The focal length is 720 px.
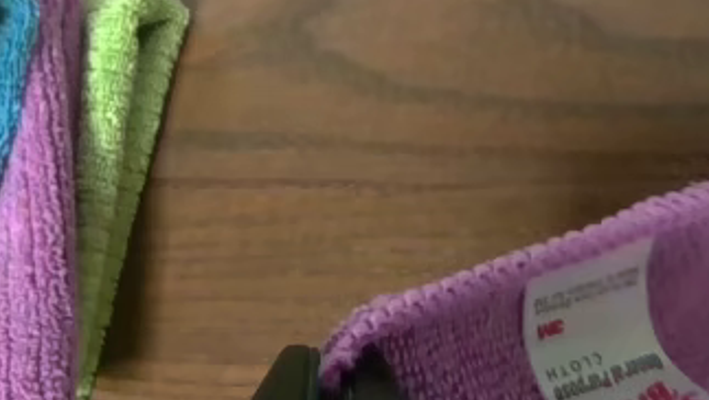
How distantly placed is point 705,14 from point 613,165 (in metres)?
0.05

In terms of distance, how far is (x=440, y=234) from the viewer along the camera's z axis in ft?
0.67

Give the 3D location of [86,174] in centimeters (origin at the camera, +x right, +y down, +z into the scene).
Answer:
(-8.5, -0.8, 22.4)

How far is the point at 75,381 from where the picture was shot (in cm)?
20.4

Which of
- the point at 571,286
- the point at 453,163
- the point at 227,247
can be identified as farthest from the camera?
the point at 227,247

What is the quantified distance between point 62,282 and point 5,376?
28mm

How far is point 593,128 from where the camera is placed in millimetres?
196

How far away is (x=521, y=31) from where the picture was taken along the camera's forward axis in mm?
214

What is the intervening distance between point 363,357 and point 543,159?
124mm

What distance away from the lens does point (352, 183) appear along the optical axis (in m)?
0.22

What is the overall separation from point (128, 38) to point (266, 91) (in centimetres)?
5.0

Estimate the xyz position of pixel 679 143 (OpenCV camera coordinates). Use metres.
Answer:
(0.084, -0.015, 0.187)

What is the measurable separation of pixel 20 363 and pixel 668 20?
0.20 metres

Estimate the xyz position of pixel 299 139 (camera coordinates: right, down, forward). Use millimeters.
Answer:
(-18, -20, 232)

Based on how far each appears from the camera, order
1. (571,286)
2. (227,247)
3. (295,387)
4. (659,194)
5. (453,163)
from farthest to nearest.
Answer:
(227,247)
(453,163)
(659,194)
(571,286)
(295,387)

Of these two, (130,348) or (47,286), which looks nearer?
(47,286)

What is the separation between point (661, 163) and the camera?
7.36 inches

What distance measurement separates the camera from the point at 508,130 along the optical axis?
20.5cm

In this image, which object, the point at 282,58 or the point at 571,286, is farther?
the point at 282,58

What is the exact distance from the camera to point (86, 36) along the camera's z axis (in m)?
0.24

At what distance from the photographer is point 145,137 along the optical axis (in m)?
0.25

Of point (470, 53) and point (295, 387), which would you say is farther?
point (470, 53)

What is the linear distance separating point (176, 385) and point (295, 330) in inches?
1.65
